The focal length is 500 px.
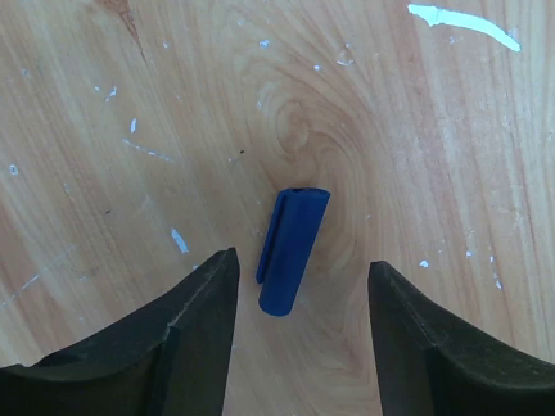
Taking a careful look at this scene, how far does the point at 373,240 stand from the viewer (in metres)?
0.158

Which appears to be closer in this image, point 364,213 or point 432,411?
point 432,411

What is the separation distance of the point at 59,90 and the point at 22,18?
2.1cm

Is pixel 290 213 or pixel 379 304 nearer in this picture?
pixel 379 304

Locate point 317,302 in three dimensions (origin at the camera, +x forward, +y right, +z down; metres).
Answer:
(0.165, 0.013, 0.031)

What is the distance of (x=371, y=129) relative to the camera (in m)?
0.147

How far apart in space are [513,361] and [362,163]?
8.6cm

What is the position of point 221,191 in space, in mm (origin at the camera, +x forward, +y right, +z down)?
(155, -17, -5)

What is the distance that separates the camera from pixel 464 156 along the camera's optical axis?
5.84 inches

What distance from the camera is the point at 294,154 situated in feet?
0.494

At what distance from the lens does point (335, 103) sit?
14.5cm

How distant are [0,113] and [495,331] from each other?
171 mm

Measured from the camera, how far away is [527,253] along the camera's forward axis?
157 mm

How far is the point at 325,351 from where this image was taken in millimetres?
171

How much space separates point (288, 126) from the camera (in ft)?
0.486

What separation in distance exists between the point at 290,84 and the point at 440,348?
0.090m

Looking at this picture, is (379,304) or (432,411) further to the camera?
(379,304)

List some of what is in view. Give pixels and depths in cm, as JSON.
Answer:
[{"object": "short blue pen cap", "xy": [294, 251], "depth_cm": 15.1}]
